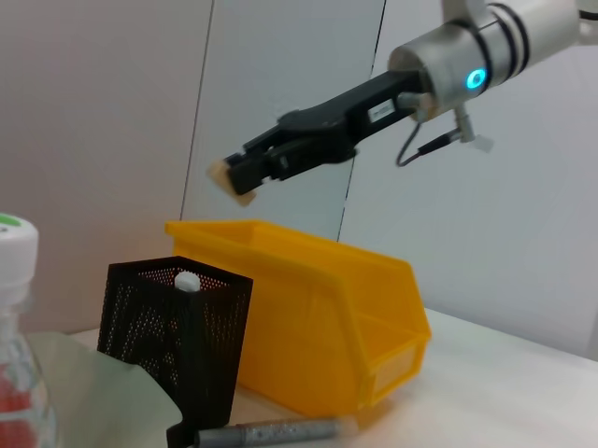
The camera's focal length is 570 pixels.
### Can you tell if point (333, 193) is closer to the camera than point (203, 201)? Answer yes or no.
no

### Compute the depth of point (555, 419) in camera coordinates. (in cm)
54.6 centimetres

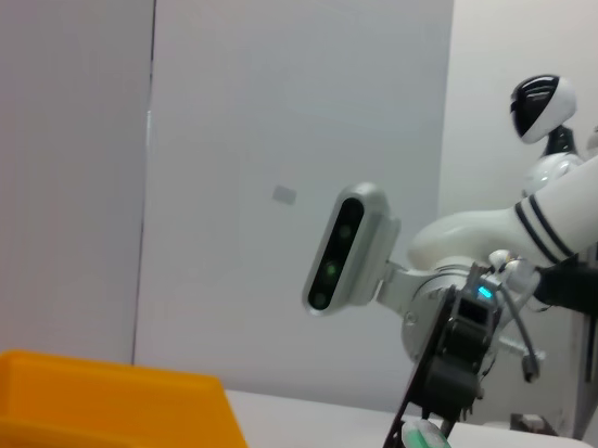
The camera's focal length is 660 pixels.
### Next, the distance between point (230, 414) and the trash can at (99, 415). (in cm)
10.8 centimetres

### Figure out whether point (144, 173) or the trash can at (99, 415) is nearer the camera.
the trash can at (99, 415)

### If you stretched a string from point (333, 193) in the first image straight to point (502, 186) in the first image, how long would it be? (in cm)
25.8 centimetres

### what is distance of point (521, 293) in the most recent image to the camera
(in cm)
191.3 centimetres

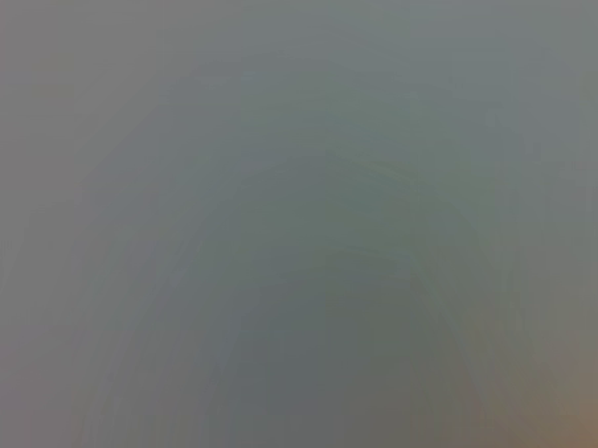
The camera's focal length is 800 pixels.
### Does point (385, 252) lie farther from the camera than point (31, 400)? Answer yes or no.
yes

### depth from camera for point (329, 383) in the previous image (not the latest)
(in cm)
89.2 centimetres

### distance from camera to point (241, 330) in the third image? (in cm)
33.6 centimetres

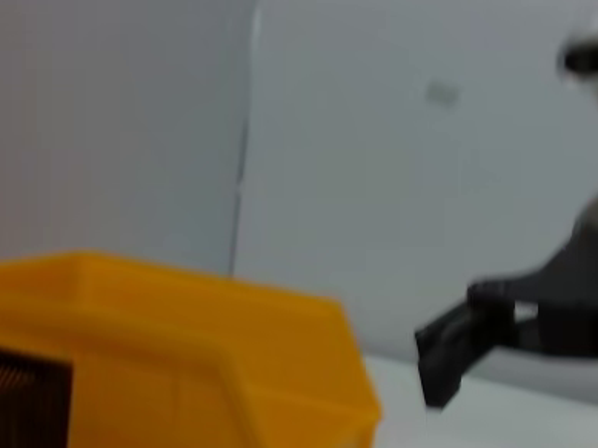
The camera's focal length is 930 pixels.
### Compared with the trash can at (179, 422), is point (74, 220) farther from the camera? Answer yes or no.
yes

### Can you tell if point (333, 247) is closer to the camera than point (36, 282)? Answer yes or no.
no

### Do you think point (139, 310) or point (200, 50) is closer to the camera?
point (139, 310)

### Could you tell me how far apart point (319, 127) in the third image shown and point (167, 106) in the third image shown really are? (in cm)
6.7 centimetres

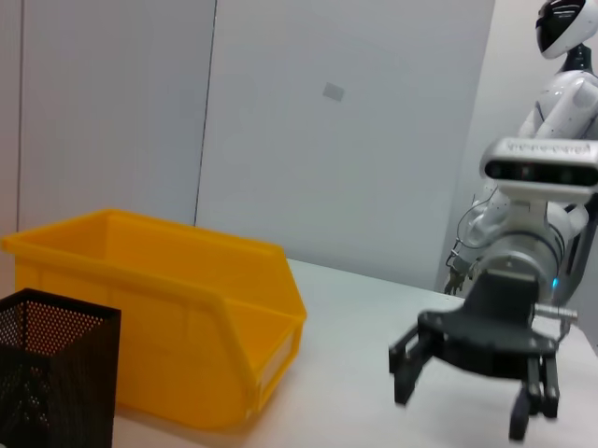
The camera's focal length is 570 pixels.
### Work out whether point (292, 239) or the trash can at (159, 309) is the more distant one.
point (292, 239)

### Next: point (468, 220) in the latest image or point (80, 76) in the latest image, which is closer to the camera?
point (80, 76) in the latest image

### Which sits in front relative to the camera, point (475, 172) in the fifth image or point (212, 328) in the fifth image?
point (212, 328) in the fifth image

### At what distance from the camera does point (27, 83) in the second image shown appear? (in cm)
66.1 centimetres

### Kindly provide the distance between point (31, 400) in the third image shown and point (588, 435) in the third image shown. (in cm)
32.2 centimetres

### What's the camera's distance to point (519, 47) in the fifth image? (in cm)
229.5 centimetres

